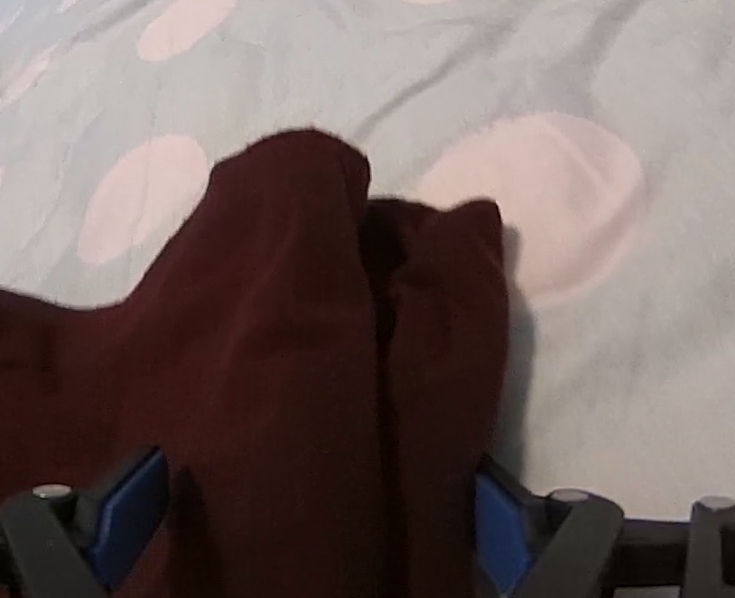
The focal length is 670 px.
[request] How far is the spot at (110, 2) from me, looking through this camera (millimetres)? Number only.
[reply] 474
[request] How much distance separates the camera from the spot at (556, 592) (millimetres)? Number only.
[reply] 69
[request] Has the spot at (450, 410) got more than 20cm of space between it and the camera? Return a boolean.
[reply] false
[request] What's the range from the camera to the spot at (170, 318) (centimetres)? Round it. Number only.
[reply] 17
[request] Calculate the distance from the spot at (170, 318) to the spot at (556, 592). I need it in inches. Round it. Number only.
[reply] 5
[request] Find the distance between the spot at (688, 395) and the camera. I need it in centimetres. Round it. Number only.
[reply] 14
